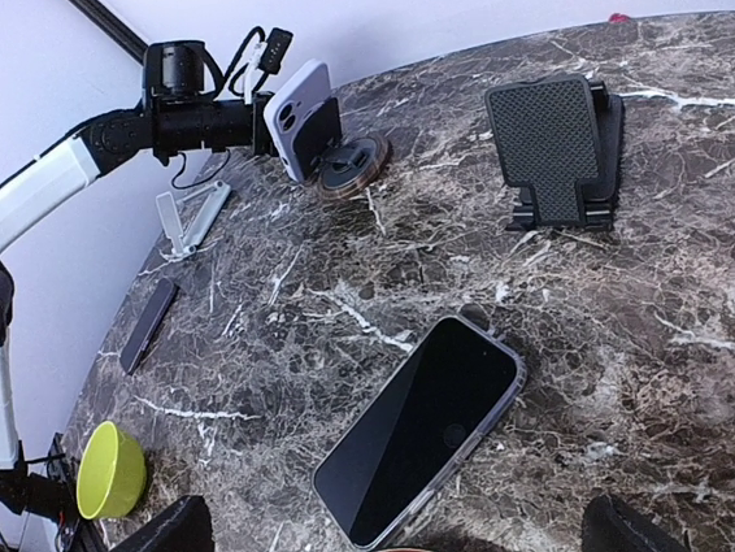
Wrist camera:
| the phone located at <447, 396> sideways distance from gripper (mm) | right 29 |
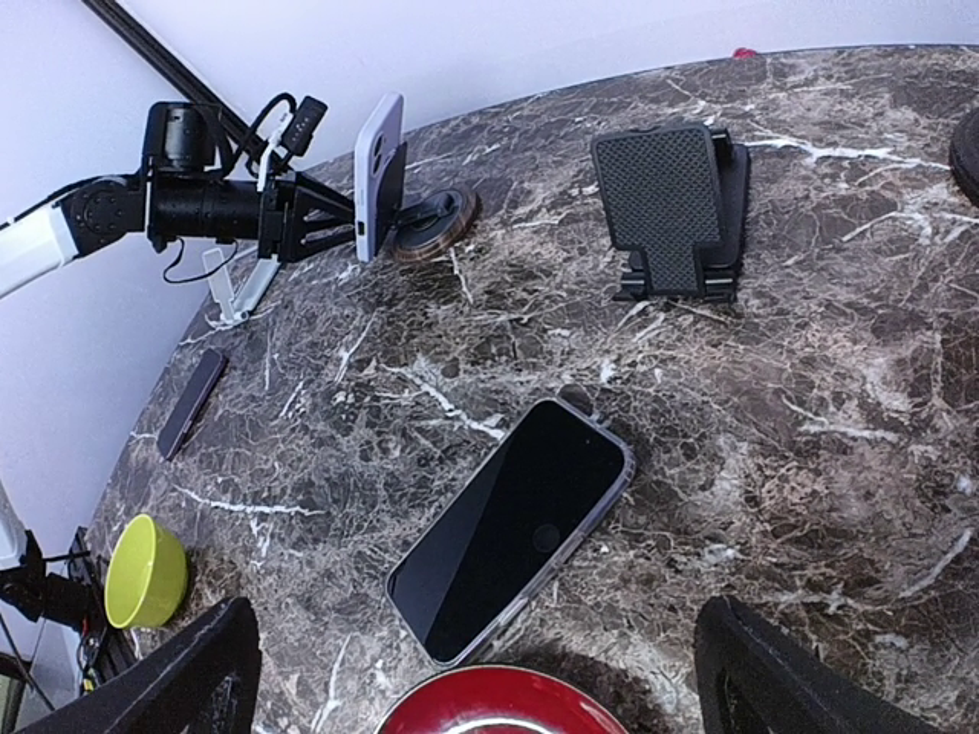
| the phone located at <556, 474> sideways distance from gripper (mm) | right 40 |
